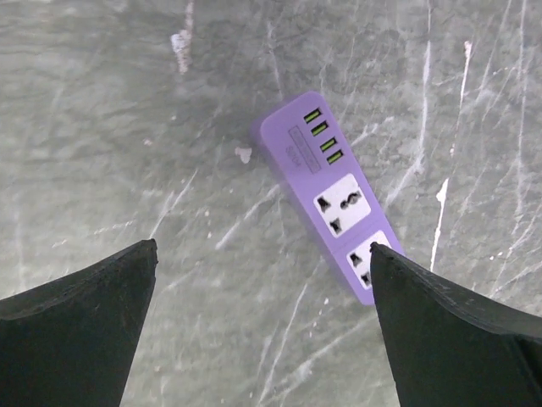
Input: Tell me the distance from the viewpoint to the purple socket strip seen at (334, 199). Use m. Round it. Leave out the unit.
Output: 0.25
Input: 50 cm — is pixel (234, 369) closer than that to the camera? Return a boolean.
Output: True
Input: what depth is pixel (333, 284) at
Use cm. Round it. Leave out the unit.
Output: 30
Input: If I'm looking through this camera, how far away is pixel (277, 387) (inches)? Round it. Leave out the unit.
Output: 12
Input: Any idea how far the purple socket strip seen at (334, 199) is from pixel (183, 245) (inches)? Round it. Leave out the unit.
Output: 4
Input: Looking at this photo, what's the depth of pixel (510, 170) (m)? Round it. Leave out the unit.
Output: 0.33
